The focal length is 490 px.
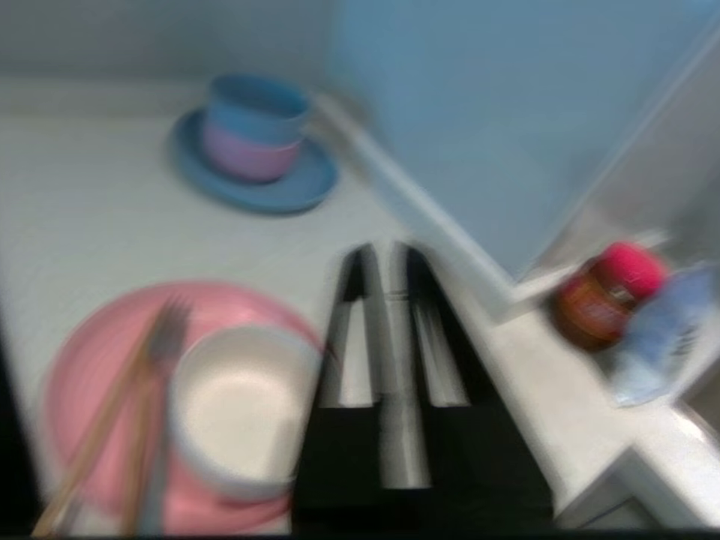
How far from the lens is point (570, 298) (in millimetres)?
513

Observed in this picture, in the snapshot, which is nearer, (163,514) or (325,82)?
(163,514)

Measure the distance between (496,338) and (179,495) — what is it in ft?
1.045

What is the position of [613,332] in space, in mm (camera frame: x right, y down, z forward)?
(256, 64, 497)

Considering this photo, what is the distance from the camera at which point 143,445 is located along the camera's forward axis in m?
0.287

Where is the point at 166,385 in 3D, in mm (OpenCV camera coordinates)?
(-127, 75, 311)

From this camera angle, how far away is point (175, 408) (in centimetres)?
29.0

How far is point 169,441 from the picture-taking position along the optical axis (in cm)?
29.0

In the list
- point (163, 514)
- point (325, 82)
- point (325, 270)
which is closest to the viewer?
point (163, 514)

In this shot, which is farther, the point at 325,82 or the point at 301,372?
the point at 325,82

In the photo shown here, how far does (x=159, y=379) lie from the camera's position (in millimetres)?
312

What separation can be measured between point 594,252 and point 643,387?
0.577ft

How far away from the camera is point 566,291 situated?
0.521 m

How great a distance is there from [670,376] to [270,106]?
1.624ft

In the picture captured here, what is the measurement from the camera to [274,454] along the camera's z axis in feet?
1.016

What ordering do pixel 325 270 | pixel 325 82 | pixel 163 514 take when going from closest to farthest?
pixel 163 514 → pixel 325 270 → pixel 325 82

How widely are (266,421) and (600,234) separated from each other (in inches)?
16.74

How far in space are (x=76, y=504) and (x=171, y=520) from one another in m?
0.052

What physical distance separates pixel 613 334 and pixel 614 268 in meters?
0.068

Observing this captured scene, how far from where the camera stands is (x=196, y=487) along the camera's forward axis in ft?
0.928

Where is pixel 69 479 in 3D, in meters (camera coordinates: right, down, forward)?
(-0.164, 0.118, 0.265)

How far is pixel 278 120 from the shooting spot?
47.7 cm
